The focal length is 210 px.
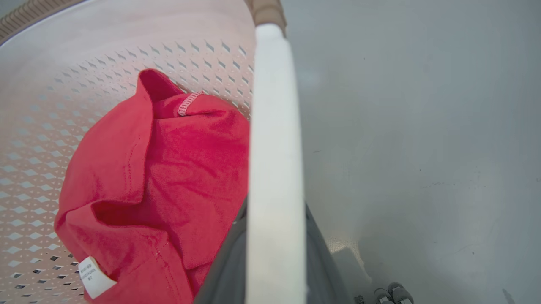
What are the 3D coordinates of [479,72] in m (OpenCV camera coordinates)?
(0.301, -0.138, 0.281)

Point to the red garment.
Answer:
(168, 168)

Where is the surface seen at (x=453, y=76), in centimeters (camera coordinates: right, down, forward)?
(26.6, -13.4, 28.8)

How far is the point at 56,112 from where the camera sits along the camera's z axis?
18.5 centimetres

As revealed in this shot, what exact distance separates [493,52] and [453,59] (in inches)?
2.11

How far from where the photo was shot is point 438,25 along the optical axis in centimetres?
30.1

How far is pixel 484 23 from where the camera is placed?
0.279 metres

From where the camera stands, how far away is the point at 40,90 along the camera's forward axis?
0.168m

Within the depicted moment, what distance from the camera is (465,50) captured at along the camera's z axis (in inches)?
11.34

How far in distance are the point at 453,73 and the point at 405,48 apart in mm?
78

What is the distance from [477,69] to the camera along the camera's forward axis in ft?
0.923

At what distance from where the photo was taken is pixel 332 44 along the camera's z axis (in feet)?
1.219

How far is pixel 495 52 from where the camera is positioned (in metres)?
0.274
